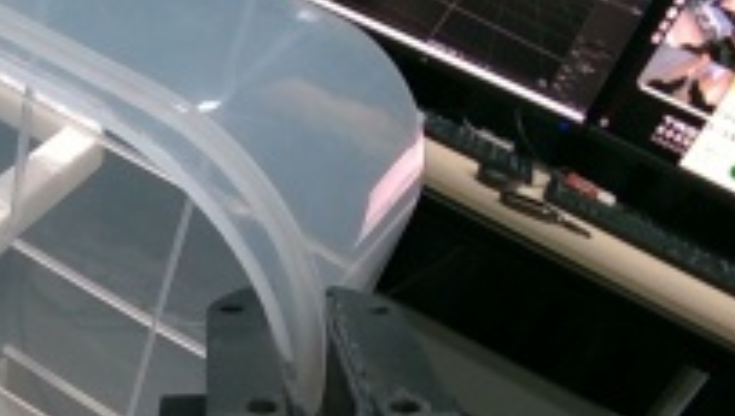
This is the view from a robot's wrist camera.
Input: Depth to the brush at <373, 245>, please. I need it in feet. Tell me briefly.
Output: I can't tell, because I don't see any brush.
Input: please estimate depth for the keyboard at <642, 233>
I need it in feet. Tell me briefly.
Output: From the viewpoint of this photo, the keyboard at <642, 233> is 4.5 feet away.
